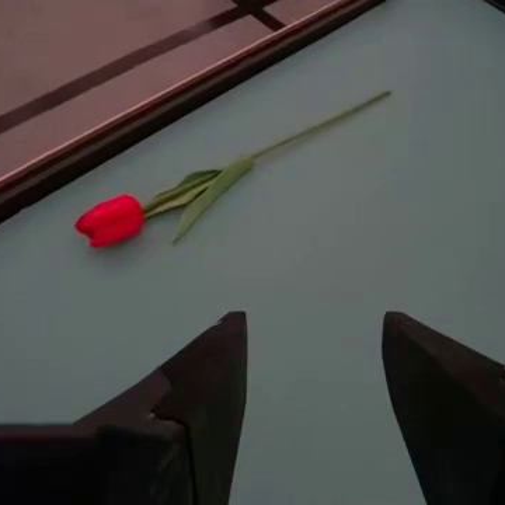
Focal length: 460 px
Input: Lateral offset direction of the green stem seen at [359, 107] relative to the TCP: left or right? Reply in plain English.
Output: Right for the green stem seen at [359, 107].
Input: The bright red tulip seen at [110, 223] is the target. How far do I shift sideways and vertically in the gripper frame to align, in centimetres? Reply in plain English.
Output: Move the gripper 13.2 centimeters left and 3.5 centimeters down.
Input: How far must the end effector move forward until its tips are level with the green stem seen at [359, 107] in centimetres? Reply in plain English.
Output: Estimated 37.9 centimeters.
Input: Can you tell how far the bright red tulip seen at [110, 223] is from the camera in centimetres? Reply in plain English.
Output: Estimated at 33.0 centimeters.
